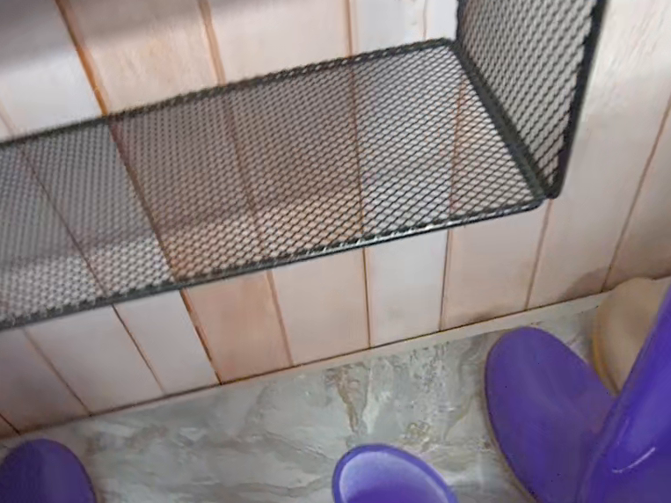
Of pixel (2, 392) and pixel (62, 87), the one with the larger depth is pixel (2, 392).
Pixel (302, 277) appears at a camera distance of 44.2 cm.
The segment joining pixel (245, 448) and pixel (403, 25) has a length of 29.1 cm.
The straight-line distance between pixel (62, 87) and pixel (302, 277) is 19.6 cm.
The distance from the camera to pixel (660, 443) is 24.8 cm.
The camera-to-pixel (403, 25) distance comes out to 33.8 cm.
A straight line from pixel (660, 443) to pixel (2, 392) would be 45.6 cm long.
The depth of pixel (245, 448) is 44.1 cm.
